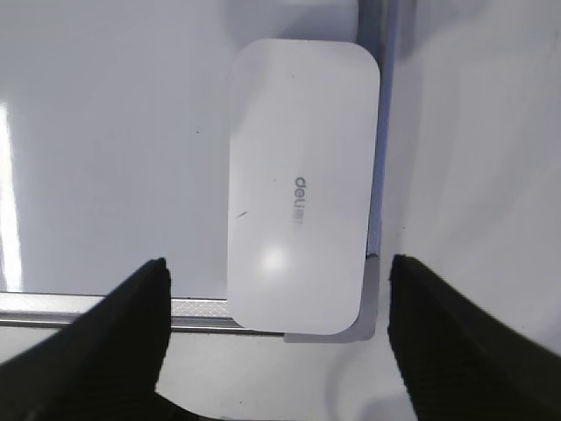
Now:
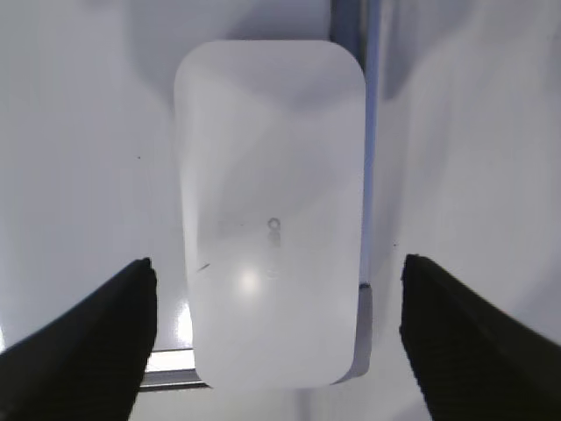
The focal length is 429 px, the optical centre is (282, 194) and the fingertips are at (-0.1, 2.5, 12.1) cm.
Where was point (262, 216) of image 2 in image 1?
[290, 174]
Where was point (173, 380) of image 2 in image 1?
[215, 325]
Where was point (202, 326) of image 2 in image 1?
[237, 266]
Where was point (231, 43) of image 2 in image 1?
[278, 42]
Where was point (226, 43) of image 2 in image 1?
[274, 41]
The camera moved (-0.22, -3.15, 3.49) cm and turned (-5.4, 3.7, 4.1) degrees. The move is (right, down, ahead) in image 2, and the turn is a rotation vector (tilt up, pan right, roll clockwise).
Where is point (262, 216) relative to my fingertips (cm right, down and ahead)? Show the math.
Same point in image 1: (290, 174)
Lens distortion: small
With the camera's turn undone = (290, 174) rotated by (5.4, -3.7, -4.1) degrees = (259, 134)
Shift in y = 134 - 216 = -82 px
Pixels from centre = 134 - 194 = -60 px
Depth = (focal length * move down - pixels from centre * move ahead) / shift = (429 * (-3.15) - (-60) * 3.49) / (-82) = (-1351.35 - (-209.4)) / (-82) = -1141.95 / (-82) = 13.9 cm
Right of the camera = (x - centre x) * depth / focal length = (262 - 282) * 13.9 / 429 = -0.6 cm
Down from the camera = (y - centre y) * depth / focal length = (216 - 194) * 13.9 / 429 = 0.7 cm
Offset = (right, down, depth) - fingertips = (-0.6, 0.7, 13.9) - (-0.1, 2.5, 12.1) = (-0.5, -1.8, 1.8) cm
Would the fingertips close on that exact spot? no
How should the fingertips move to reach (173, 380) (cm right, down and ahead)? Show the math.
Same point in image 1: (215, 325)
Lens distortion: small
With the camera's turn undone = (215, 325) rotated by (5.4, -3.7, -4.1) degrees = (196, 288)
Shift in y = 288 - 380 = -92 px
Pixels from centre = 288 - 194 = 94 px
Depth = (focal length * move down - pixels from centre * move ahead) / shift = (429 * (-3.15) - 94 * 3.49) / (-92) = (-1351.35 - 328.06) / (-92) = -1679.41 / (-92) = 18.3 cm
Right of the camera = (x - centre x) * depth / focal length = (173 - 282) * 18.3 / 429 = -4.6 cm
Down from the camera = (y - centre y) * depth / focal length = (380 - 194) * 18.3 / 429 = 7.9 cm
Offset = (right, down, depth) - fingertips = (-4.6, 7.9, 18.3) - (-0.1, 2.5, 12.1) = (-4.5, 5.4, 6.2) cm
Would the fingertips close on that exact spot? no
